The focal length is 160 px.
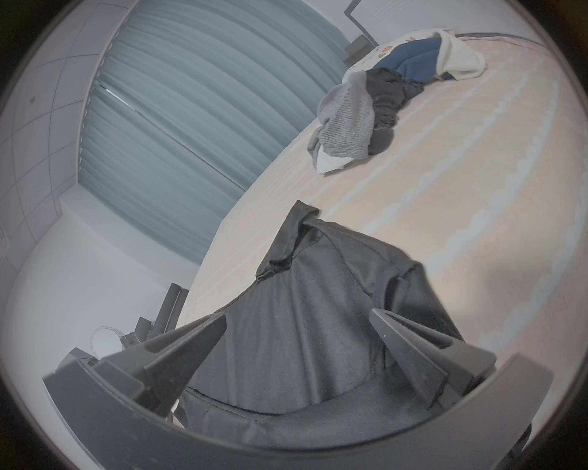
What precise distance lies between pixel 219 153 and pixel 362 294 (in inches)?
67.03

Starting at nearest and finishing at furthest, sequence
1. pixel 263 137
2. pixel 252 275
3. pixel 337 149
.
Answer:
pixel 337 149, pixel 252 275, pixel 263 137

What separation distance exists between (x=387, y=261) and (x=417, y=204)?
7.4cm

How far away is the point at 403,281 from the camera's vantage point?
0.358ft

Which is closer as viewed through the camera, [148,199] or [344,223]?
[344,223]

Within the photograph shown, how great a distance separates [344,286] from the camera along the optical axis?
0.508ft

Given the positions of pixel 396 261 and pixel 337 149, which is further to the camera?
pixel 337 149

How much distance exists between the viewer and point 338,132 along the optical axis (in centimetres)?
22.5

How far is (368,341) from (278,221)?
0.32 metres

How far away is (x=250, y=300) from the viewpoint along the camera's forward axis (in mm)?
272

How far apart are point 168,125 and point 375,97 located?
1.85 meters

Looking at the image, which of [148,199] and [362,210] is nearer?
[362,210]

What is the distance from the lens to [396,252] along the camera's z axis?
0.410 feet

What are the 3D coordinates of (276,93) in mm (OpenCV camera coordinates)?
(-147, -1207, 1064)

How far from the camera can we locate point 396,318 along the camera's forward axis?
0.07m

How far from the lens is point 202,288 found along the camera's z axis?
2.199 ft

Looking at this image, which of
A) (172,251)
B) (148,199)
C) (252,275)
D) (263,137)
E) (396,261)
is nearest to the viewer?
(396,261)

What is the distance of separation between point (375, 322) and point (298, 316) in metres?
0.11

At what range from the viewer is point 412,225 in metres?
0.14

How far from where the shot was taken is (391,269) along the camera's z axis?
116 mm

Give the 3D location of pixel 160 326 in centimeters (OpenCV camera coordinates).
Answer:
(-169.1, 115.6, 145.7)

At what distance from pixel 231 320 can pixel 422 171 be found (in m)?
0.40

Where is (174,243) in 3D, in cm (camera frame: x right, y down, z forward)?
(-183.3, 12.1, 208.2)
